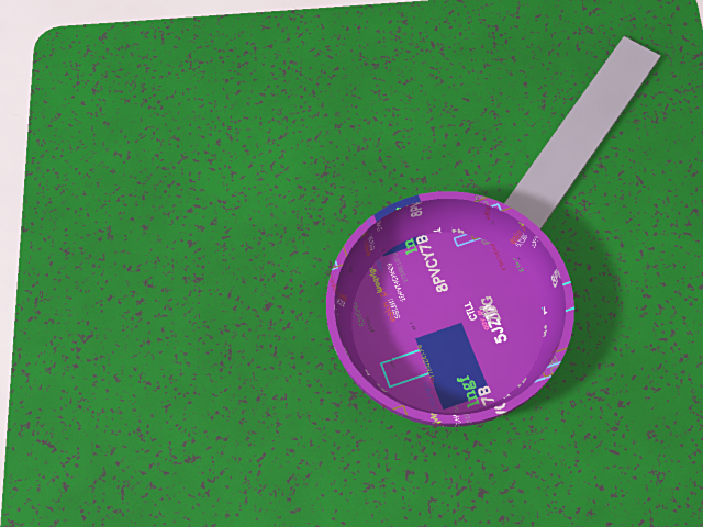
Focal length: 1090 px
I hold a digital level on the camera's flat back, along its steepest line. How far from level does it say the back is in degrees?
23

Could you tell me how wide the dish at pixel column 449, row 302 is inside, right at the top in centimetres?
9.6

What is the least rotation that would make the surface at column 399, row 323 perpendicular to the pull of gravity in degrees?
0

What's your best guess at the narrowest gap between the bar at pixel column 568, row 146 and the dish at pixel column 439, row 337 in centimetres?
1.0

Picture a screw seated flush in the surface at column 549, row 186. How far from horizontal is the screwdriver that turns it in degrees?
90

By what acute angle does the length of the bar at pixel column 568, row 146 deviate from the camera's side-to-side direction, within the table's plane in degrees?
55

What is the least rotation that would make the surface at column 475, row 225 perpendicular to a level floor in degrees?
26

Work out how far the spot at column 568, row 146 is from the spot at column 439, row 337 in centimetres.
11.0

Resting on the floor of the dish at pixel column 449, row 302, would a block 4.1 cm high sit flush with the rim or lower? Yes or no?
No

